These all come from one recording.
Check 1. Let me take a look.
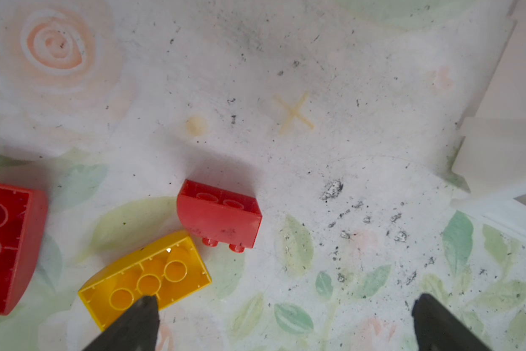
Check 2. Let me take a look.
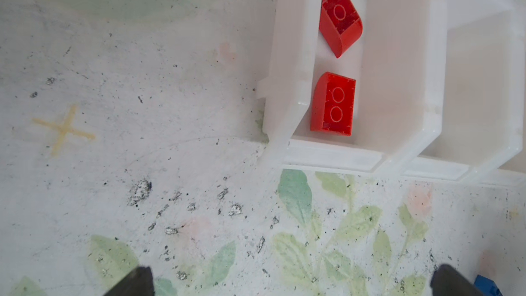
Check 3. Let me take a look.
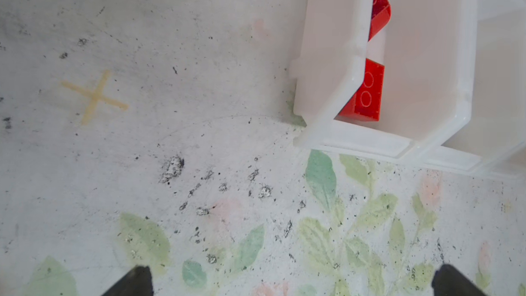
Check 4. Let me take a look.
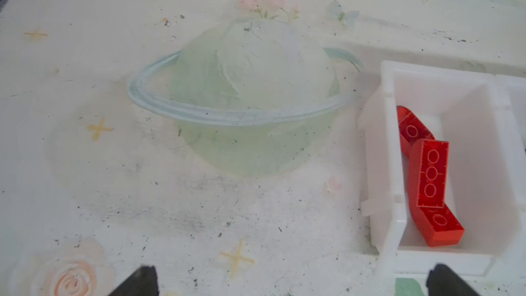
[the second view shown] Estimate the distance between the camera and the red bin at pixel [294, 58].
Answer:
181 mm
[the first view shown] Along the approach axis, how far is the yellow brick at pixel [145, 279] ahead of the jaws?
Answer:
52 mm
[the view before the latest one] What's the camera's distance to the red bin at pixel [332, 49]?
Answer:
190 mm
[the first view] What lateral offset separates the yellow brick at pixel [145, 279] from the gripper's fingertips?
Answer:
82 mm to the left
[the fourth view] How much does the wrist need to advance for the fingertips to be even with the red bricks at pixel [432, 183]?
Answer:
174 mm
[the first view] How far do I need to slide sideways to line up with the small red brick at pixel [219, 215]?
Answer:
38 mm to the left
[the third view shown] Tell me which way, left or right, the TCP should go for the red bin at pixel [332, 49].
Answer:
right
